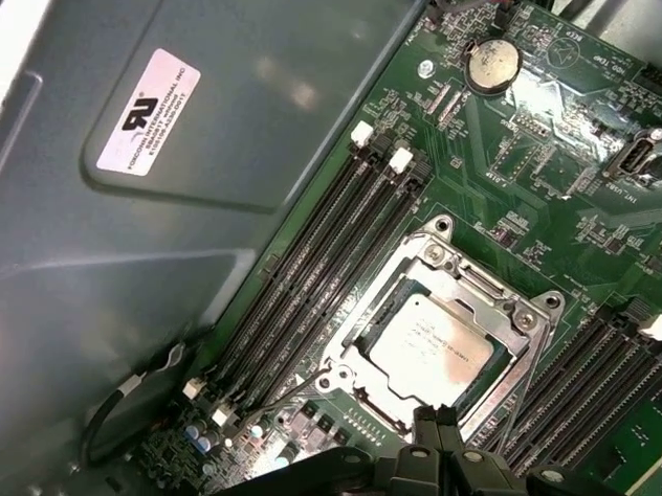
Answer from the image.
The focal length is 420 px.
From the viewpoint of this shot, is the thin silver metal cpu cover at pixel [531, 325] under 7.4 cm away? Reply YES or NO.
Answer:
NO
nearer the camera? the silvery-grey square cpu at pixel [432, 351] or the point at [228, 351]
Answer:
The silvery-grey square cpu at pixel [432, 351] is closest.
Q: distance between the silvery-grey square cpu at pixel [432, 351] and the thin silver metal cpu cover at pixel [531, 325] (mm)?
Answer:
~41 mm
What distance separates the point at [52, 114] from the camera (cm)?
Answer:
8 cm, roughly.
